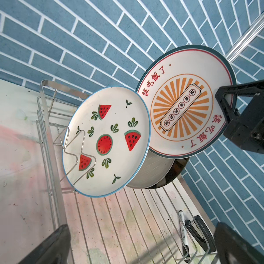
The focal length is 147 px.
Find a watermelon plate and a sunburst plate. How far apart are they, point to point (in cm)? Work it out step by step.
Watermelon plate: at (106, 141), depth ≈ 28.9 cm
Sunburst plate: at (183, 109), depth ≈ 25.8 cm
Offset across the image ≈ 15.1 cm
Depth offset = 28.9 − 25.8 = 3.1 cm
Distance = √(offset across the image² + depth offset²) = √(15.1² + 3.1²) = 15.4 cm
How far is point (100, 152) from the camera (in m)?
0.288
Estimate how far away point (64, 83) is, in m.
0.475
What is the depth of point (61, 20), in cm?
36.4
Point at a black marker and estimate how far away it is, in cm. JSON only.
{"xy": [181, 225], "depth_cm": 44.5}
